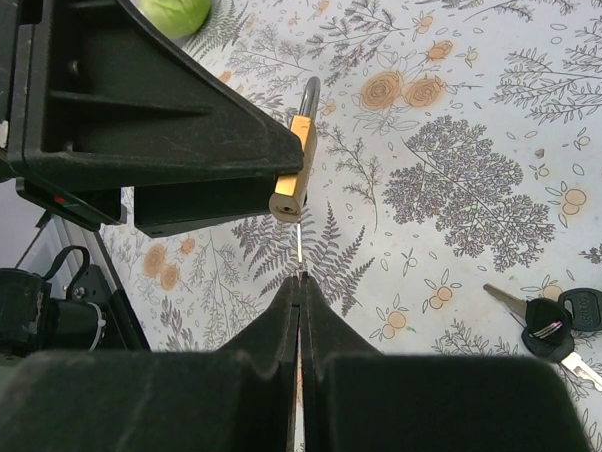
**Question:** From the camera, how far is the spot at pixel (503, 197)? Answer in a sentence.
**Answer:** The distance from the camera to the spot at pixel (503, 197) is 25.4 centimeters.

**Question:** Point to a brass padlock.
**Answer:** (289, 191)

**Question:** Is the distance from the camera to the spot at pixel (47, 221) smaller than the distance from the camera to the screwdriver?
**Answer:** I don't see the screwdriver anywhere in the frame.

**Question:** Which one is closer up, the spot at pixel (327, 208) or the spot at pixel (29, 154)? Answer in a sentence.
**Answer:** Of the spot at pixel (29, 154) and the spot at pixel (327, 208), the one nearer the lens is the spot at pixel (29, 154).

